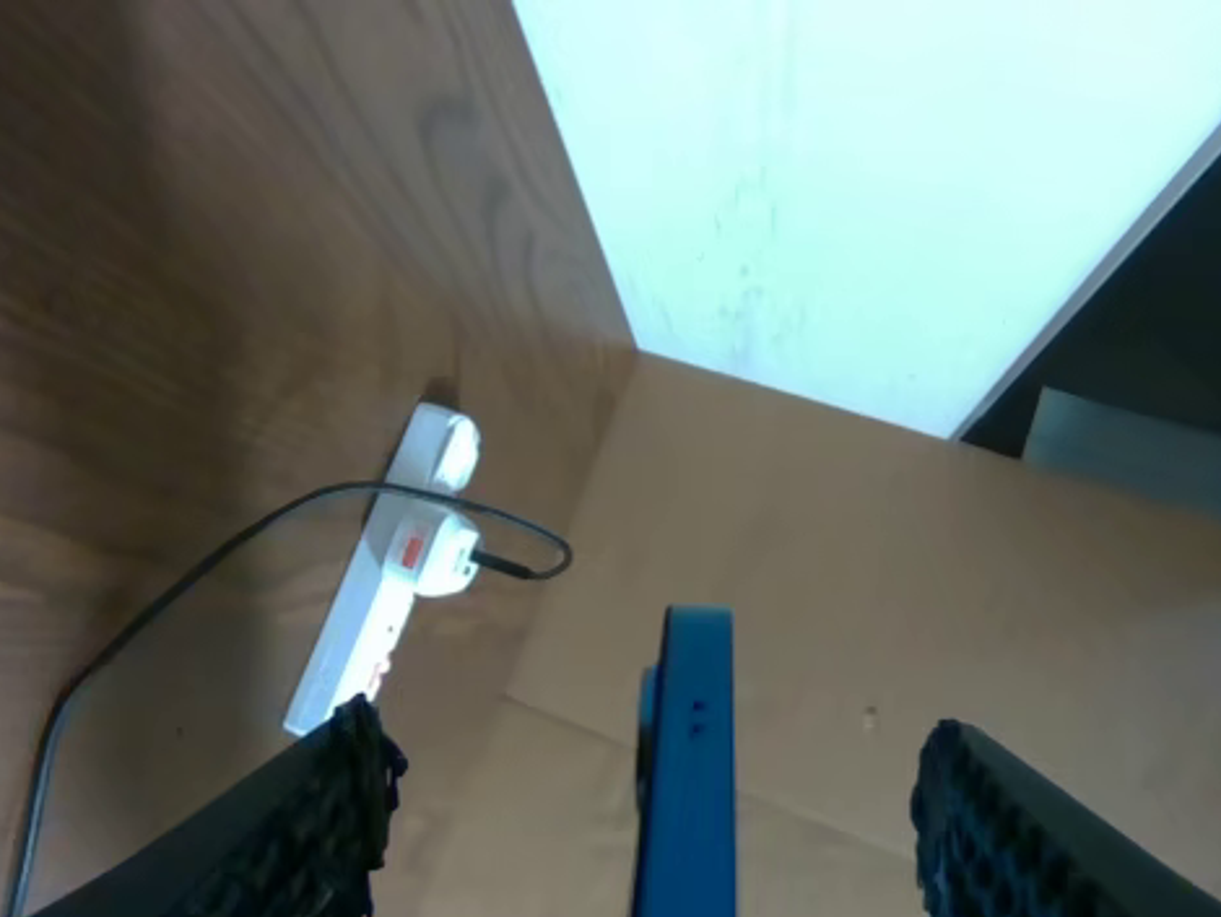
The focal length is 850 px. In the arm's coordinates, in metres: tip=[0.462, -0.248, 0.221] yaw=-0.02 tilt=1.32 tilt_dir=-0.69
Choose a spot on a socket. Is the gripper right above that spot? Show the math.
Socket: at (383, 611)
Spot straight below the gripper: left of the picture
Error right in the picture ~ 0.081 m
Error up in the picture ~ -0.383 m
Picture right, in the arm's axes = (cos(yaw), sin(yaw)) = (cos(-0.02), sin(-0.02)) = (1.000, -0.020)
Picture up, in the arm's axes = (-sin(yaw), cos(yaw)) = (0.020, 1.000)
Move = error right * picture right + error up * picture up = 0.081 * (1.000, -0.020) + (-0.383) * (0.020, 1.000) = (0.073, -0.385) m
New position = tip + move = (0.462, -0.248) + (0.073, -0.385) = (0.535, -0.633) m
Distance to move = sqrt(0.073**2 + (-0.385)**2) = 0.392 m
Lined up (within 0.02 m)? 0.392 >= 0.02, so no
